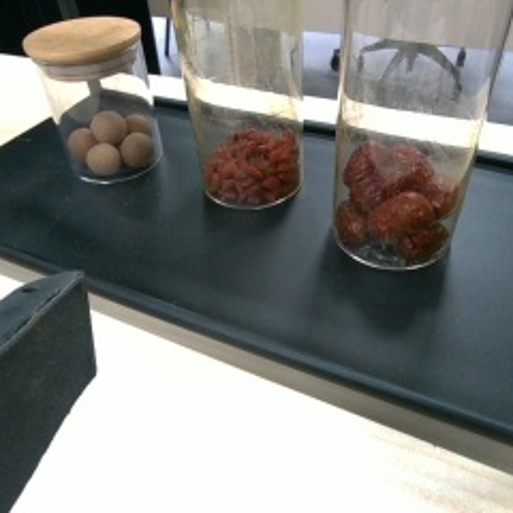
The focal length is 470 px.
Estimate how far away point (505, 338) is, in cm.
20.3
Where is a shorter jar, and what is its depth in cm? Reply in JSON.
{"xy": [84, 50], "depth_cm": 25.2}
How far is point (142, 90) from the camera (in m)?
0.290
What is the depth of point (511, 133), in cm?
35.7
